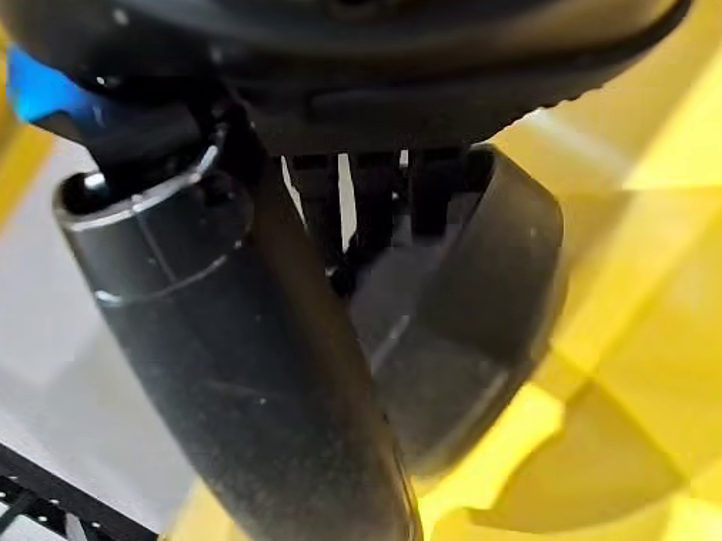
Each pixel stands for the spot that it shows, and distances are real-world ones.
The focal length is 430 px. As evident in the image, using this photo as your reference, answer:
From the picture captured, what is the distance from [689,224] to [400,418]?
9.8 cm

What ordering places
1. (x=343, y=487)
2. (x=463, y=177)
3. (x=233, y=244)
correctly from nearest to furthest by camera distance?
(x=233, y=244), (x=343, y=487), (x=463, y=177)

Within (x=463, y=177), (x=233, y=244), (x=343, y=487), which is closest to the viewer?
(x=233, y=244)

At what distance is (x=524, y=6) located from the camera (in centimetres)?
4.6

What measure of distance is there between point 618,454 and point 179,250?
0.352 feet

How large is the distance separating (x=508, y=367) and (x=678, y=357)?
37 millimetres

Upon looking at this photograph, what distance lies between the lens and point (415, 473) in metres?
0.121

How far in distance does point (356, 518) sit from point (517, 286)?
2.65 inches

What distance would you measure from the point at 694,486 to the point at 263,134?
0.106 meters

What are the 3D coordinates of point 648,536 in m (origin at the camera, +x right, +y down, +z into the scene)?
(0.057, 0.053, 0.092)

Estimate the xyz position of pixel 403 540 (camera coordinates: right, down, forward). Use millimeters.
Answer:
(9, 61, 100)

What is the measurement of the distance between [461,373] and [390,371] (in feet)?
0.060

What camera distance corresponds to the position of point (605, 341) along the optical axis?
0.126 m

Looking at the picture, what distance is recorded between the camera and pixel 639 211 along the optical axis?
0.145m

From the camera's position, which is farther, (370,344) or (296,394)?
(370,344)

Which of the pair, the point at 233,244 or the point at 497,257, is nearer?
the point at 233,244

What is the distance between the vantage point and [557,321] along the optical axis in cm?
13.8

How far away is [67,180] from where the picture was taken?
0.058 m

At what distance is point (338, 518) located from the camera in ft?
0.287

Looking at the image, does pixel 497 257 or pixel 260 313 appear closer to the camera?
pixel 260 313

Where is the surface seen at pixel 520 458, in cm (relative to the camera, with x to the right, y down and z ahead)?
(4.4, 5.2, 12.5)

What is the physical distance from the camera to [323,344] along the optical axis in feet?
0.233

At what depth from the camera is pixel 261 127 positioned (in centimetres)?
6.4
